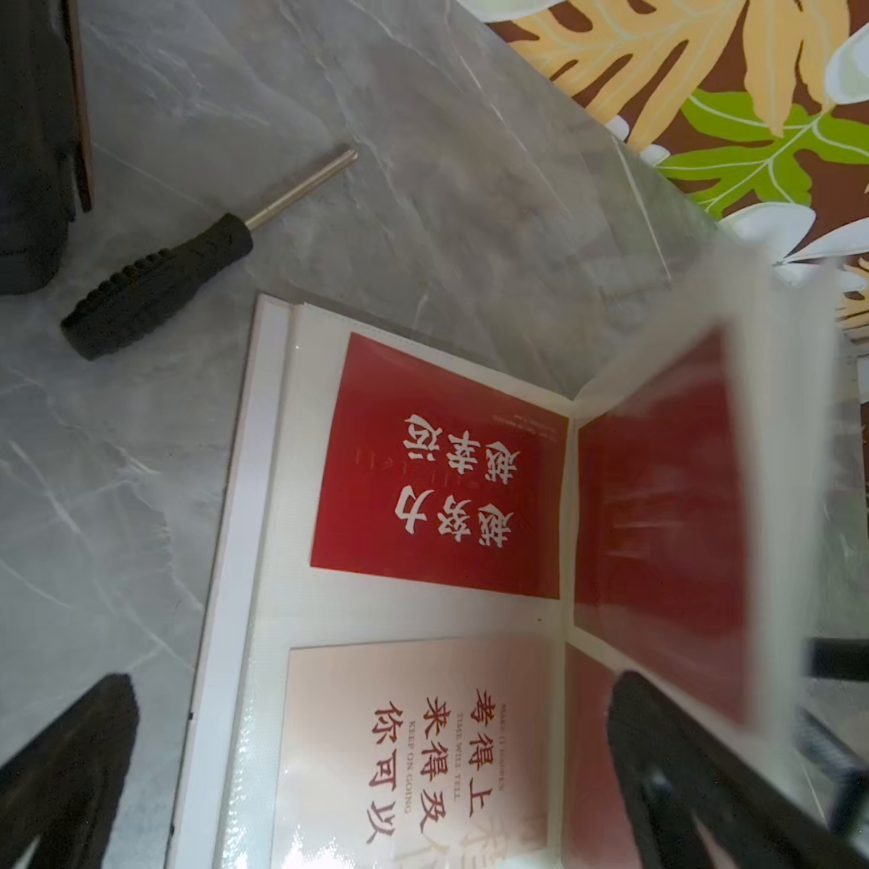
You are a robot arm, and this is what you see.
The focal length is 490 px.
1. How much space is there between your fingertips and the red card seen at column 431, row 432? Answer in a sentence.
From the end effector fingertips to the red card seen at column 431, row 432 it is 153 millimeters.
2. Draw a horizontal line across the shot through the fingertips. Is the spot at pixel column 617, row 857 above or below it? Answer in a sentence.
In the shot, the spot at pixel column 617, row 857 is below the fingertips.
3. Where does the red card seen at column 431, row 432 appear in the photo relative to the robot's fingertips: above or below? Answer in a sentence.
In the photo, the red card seen at column 431, row 432 is above the robot's fingertips.
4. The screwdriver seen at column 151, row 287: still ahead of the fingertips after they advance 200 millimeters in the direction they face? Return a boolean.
false
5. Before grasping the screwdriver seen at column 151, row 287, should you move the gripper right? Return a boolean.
false
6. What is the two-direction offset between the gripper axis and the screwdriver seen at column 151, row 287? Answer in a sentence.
To line the gripper up with the screwdriver seen at column 151, row 287 in its own frame, it should move 74 millimeters to the left and 53 millimeters up.
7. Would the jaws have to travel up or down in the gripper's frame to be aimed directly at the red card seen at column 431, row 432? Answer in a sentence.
For pointing at the red card seen at column 431, row 432, the required vertical shift in the gripper frame is down.
